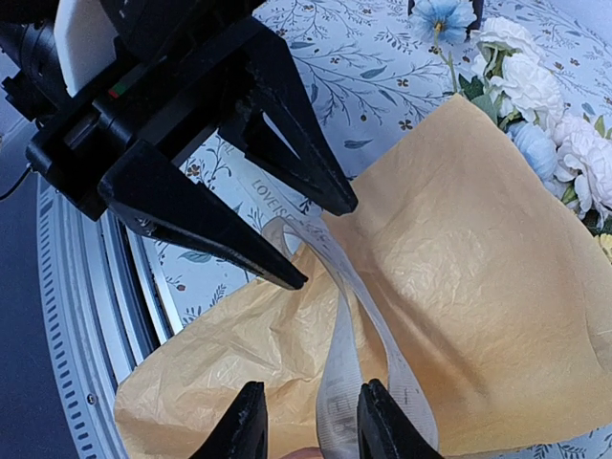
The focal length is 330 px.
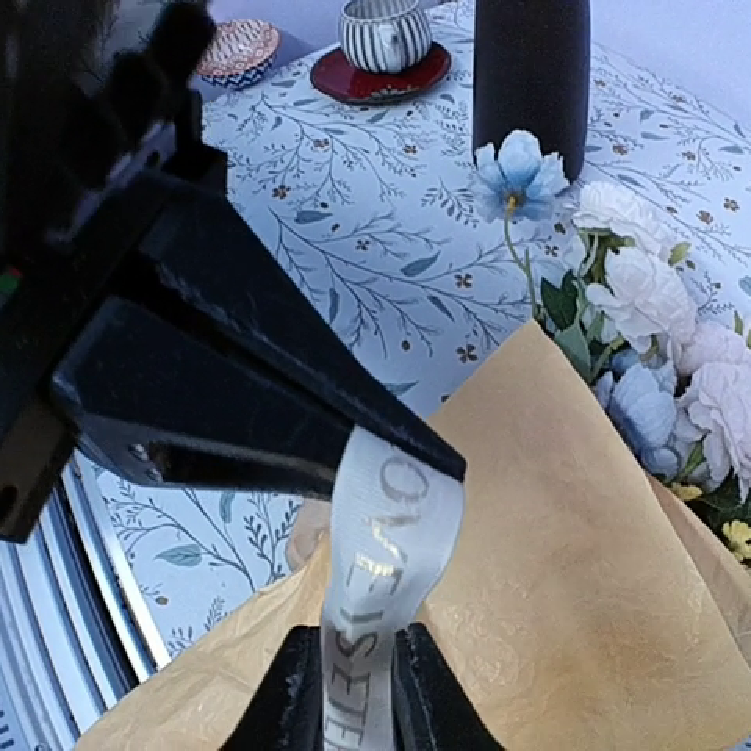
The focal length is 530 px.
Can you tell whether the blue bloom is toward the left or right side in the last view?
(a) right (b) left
(a) right
